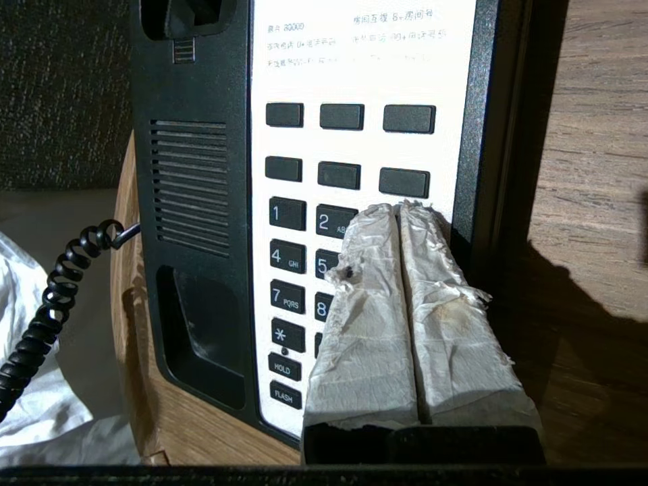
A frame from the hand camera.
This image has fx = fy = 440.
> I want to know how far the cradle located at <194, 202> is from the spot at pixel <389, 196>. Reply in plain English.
My estimate is 0.085 m.
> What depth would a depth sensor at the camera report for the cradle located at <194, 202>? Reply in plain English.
About 0.173 m from the camera.
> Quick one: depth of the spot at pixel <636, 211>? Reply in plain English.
Maybe 0.118 m.
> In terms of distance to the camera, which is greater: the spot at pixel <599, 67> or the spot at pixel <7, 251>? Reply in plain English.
The spot at pixel <7, 251> is more distant.
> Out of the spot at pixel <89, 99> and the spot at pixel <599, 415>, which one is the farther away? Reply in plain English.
The spot at pixel <89, 99> is more distant.
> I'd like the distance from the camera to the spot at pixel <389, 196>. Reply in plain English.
0.124 m from the camera.
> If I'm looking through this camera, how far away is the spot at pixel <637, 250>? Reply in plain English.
It's about 0.119 m away.
